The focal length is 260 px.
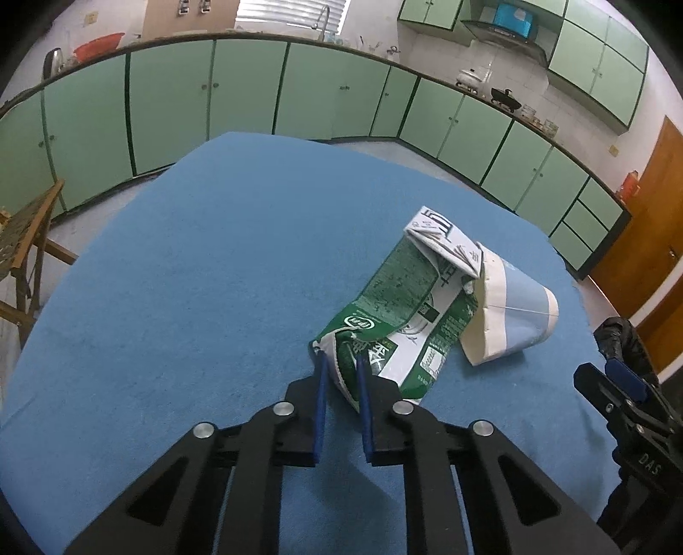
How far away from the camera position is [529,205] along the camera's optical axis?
5.102ft

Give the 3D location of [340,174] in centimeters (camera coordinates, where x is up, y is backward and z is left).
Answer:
(13.5, -28.5, 0.2)

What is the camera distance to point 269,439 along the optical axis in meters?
0.062

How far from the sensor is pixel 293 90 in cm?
118.9

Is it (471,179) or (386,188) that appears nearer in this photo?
(386,188)

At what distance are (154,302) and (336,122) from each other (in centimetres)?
188.6

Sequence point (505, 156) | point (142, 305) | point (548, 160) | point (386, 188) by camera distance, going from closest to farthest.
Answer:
1. point (142, 305)
2. point (386, 188)
3. point (548, 160)
4. point (505, 156)

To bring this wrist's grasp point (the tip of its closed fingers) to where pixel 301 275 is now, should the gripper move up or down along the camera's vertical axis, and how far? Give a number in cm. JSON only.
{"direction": "up", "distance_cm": 4.5}

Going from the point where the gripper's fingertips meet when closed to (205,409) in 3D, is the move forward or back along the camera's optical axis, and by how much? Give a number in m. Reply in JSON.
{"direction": "back", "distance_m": 0.026}

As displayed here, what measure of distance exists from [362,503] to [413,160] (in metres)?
2.211

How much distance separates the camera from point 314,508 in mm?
87

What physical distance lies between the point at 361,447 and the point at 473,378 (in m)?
0.088

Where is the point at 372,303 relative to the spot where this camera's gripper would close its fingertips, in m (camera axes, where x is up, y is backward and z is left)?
(0.027, -0.024, -0.019)

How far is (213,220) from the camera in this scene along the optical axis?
189 millimetres

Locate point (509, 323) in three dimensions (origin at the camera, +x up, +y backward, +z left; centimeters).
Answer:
(-2.1, -14.7, -11.1)

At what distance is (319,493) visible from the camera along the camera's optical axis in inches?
3.62

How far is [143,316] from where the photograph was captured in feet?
0.405

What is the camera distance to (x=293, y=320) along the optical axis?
5.90 inches

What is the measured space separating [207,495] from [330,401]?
85 millimetres

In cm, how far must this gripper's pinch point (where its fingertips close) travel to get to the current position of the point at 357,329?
1.8

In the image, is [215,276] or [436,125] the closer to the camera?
[215,276]

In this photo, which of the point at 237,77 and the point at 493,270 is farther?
the point at 237,77

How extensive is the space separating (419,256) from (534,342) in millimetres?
110

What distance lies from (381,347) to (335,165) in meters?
0.250

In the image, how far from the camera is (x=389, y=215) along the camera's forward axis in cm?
25.0

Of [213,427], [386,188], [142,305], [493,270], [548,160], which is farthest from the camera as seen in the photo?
[548,160]

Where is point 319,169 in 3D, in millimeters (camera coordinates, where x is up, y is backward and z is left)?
(143, -284, 27)
